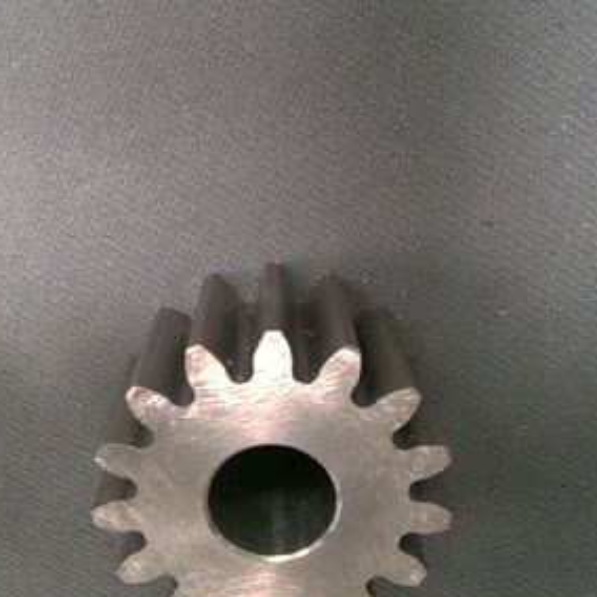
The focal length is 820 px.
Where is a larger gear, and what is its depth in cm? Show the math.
Location: (272, 503)
Endpoints: (127, 396), (442, 531)
Size in pixels = sqrt((442 - 127)^2 + (531 - 396)^2) = 343 px
True size ≈ 4.0 cm
Distance from the camera = focal length * true size / size in pixels = 820 * 4.0 / 343 = 9.6 cm
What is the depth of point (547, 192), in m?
0.109
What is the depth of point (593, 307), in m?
0.114
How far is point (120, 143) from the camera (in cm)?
10.8
